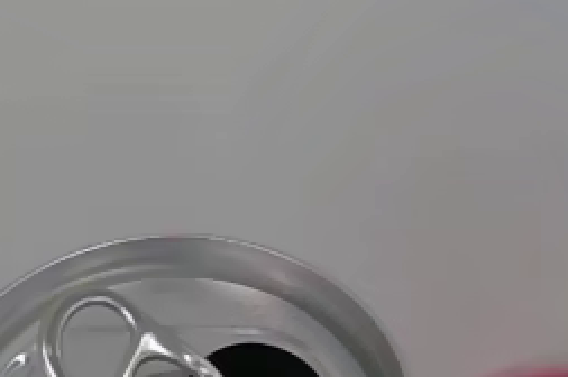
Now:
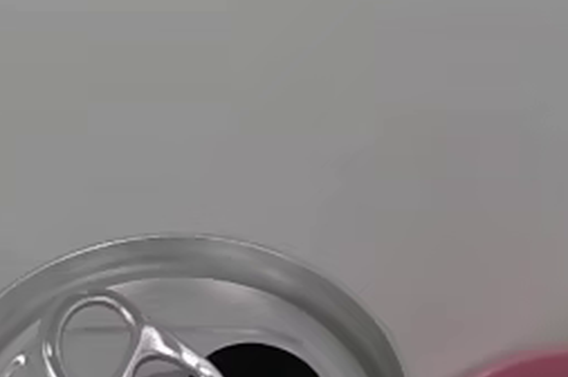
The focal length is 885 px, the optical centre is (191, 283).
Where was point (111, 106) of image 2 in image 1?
[197, 131]
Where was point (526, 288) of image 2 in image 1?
[529, 312]
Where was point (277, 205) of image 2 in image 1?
[322, 221]
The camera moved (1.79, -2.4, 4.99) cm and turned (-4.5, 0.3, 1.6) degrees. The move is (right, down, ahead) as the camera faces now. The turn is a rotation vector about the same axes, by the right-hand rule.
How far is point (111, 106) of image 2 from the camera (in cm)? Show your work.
Match in image 1: (197, 131)
Lens distortion: small
Without the rotation = (197, 131) rotated by (4.5, -0.3, -1.6) degrees = (187, 58)
Shift in x = 187 - 111 = 76 px
Pixels from centre = 187 - 191 = -4 px
Depth = (focal length × move right - pixels from centre × move ahead) / shift = (885 × 1.79 - (-4) × 4.99) / 76 = (1584.15 - (-19.96)) / 76 = 1604.11 / 76 = 21.1 cm
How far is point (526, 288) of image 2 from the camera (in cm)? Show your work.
Match in image 1: (529, 312)
Lens distortion: small
Without the rotation = (529, 312) rotated by (4.5, -0.3, -1.6) degrees = (524, 233)
Shift in y = 233 - 288 = -55 px
Pixels from centre = 233 - 283 = -50 px
Depth = (focal length × move down - pixels from centre × move ahead) / shift = (885 × (-2.4) - (-50) × 4.99) / (-55) = (-2124 - (-249.5)) / (-55) = -1874.5 / (-55) = 34.1 cm
